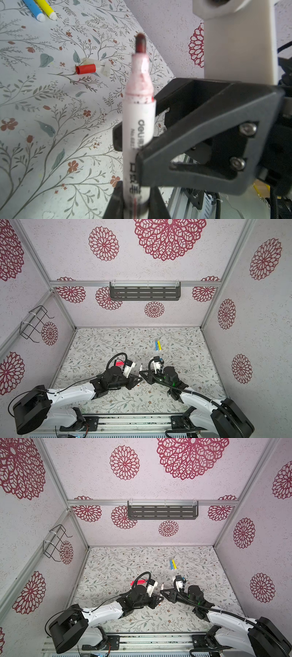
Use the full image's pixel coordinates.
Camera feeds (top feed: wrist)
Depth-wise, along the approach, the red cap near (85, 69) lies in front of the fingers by 21.3 centimeters.
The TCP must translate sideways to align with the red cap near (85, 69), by 10.1 centimeters left.
